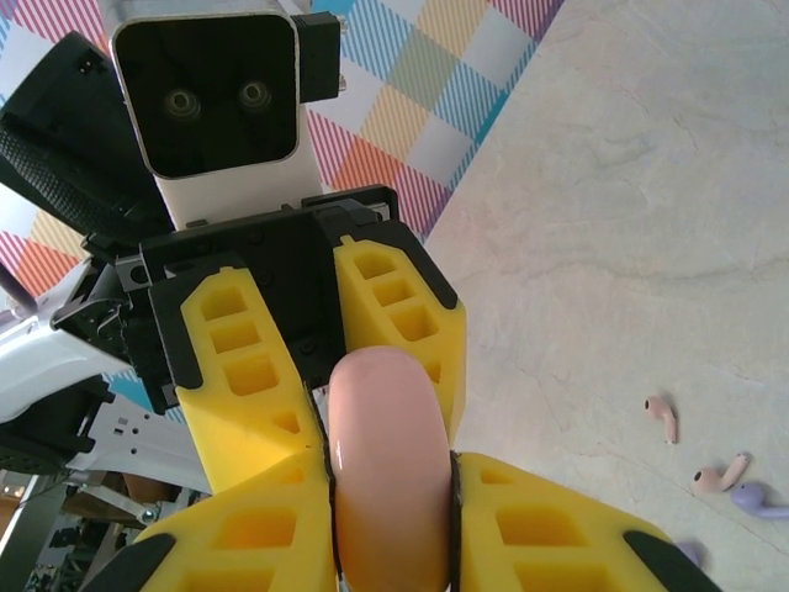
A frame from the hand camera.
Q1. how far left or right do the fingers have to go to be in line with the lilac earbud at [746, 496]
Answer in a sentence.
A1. The lateral offset of the lilac earbud at [746, 496] from the gripper fingertips is 20.0 centimetres right.

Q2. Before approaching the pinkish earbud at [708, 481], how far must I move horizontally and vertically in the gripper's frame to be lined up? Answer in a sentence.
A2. It's 19.0 centimetres right and 15.5 centimetres down in the gripper's frame.

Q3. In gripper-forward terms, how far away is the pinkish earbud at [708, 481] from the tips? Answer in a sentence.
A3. Along the tool axis, the pinkish earbud at [708, 481] sits beyond the tool tip by 14.4 centimetres.

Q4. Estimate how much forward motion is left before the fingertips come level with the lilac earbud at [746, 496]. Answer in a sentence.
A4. Along where the gripper points, the separation between its tips and the lilac earbud at [746, 496] is 12.6 centimetres.

